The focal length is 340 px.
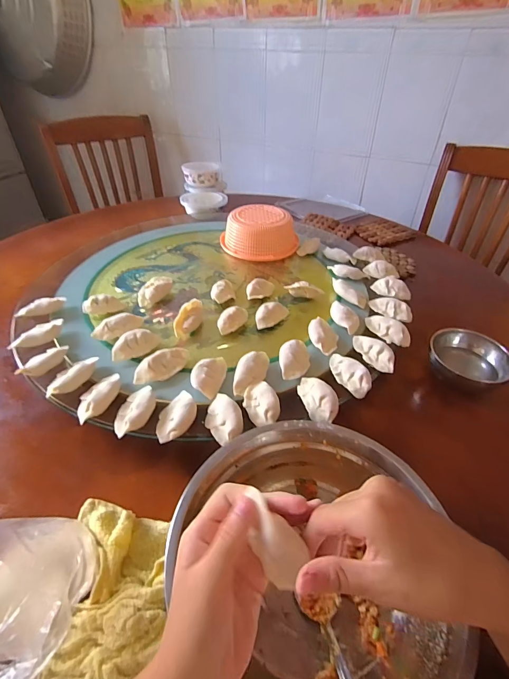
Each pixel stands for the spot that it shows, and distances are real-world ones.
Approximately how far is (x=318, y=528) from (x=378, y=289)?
49.1cm

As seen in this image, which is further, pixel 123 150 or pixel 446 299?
pixel 123 150

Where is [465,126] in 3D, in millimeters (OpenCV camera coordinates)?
(648, -651, 1052)

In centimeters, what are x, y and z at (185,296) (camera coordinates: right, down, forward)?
(-12.3, -7.7, 61.3)

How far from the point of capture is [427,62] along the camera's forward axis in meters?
1.008

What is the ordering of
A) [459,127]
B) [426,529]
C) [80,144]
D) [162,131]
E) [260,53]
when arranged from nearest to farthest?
1. [426,529]
2. [459,127]
3. [260,53]
4. [80,144]
5. [162,131]

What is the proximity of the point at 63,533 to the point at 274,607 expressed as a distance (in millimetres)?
203

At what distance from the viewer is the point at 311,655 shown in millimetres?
289

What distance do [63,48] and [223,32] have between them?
2.136 ft

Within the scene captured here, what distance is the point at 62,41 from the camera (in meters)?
1.309

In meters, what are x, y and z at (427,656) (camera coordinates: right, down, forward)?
(0.133, 0.242, 0.262)

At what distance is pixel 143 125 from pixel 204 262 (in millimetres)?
1019

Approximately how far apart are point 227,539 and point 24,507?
0.952 ft

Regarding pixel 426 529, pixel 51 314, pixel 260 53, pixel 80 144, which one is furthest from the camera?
pixel 80 144

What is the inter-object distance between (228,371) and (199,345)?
3.05 inches

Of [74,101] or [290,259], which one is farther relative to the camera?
[74,101]

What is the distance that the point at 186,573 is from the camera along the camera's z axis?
211mm

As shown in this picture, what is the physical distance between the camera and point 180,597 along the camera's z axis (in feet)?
0.675

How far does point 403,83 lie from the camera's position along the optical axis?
106.3 cm

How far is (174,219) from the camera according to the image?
91.1cm

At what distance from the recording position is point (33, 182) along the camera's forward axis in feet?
5.446

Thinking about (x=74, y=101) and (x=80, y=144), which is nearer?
(x=80, y=144)

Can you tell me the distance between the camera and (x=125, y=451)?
43.2cm
